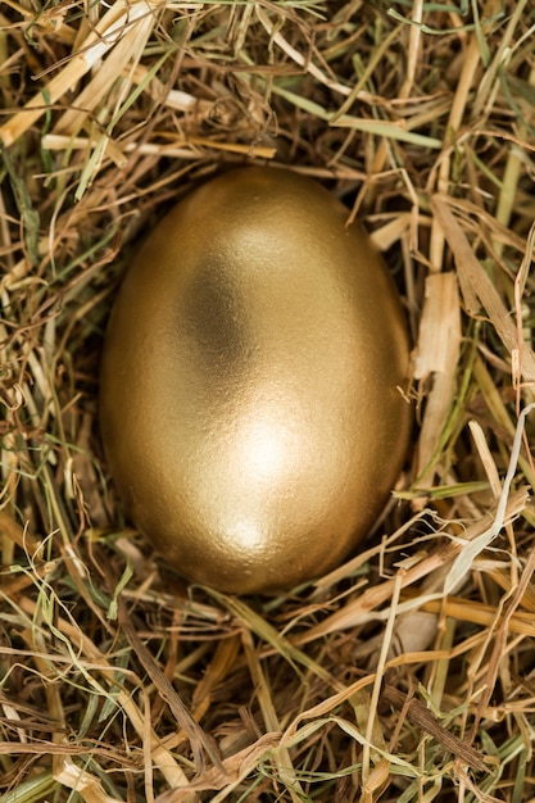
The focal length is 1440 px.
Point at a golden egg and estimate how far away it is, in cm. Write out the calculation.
Location: (255, 382)
Edge pixels: (248, 590), (263, 171)
Apparent size = sqrt((263 - 248)^2 + (590 - 171)^2) = 419 px
Physical size ≈ 5.7 cm
Distance = focal length * physical size / apparent size = 1440 * 5.7 / 419 = 19.6 cm
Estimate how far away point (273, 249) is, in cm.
19.6
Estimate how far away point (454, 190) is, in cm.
21.1
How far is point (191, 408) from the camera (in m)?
0.193
